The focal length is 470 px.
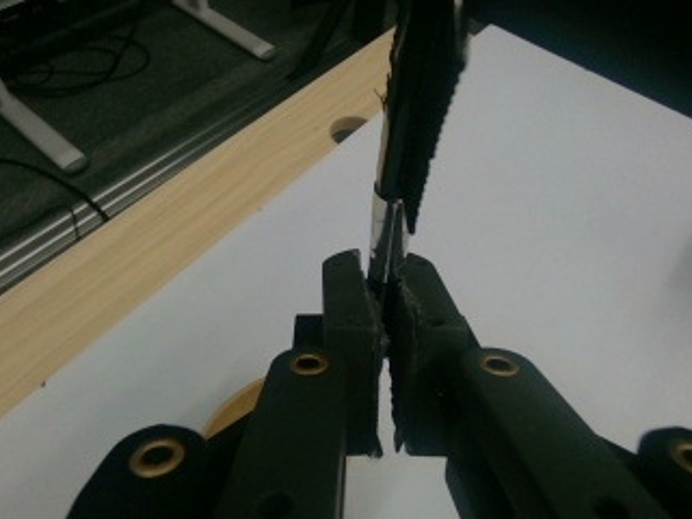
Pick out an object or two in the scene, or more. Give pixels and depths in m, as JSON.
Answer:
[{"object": "stick", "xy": [388, 234], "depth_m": 0.088}]

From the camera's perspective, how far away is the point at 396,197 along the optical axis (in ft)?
0.270

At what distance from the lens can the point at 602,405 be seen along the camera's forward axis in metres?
0.326

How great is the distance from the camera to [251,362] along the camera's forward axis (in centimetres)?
32.0

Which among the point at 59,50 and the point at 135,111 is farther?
the point at 59,50

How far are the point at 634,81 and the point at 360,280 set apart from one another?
598 millimetres

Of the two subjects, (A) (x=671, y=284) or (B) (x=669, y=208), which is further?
(B) (x=669, y=208)

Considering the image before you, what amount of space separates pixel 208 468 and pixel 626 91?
2.008ft

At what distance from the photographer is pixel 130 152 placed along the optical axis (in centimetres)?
134.5

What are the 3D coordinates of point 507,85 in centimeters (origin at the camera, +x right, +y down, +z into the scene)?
(17.5, -19.0, 51.5)

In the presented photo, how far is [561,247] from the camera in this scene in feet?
1.309

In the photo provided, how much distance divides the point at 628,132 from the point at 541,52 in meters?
0.145

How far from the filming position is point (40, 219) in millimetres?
1198

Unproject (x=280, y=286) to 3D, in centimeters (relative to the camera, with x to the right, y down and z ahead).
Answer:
(-5.0, 2.0, 35.5)

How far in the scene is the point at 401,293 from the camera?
0.091 meters

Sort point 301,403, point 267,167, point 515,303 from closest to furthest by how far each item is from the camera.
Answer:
1. point 301,403
2. point 515,303
3. point 267,167

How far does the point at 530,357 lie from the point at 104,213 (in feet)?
3.897

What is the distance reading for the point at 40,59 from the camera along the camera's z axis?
1536 millimetres
